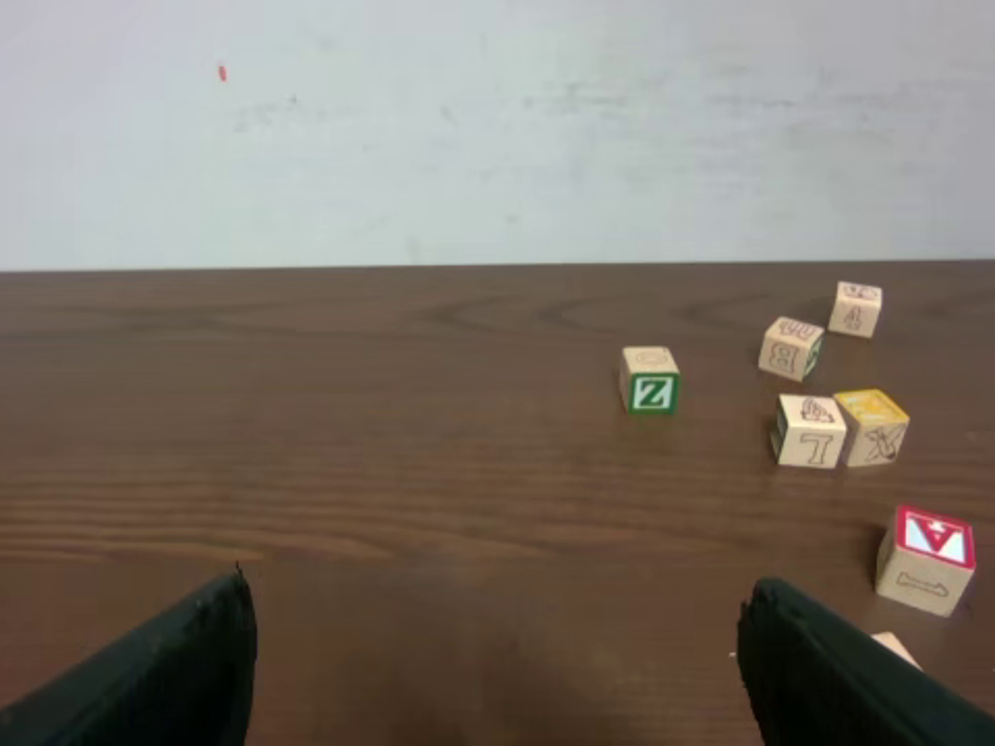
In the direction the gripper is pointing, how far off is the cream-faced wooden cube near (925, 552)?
14.7 cm ahead.
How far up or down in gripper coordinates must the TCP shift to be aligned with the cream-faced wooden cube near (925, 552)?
The gripper should go 11.8 cm down.
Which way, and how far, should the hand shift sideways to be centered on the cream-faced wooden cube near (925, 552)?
Just about 17.8 cm right.
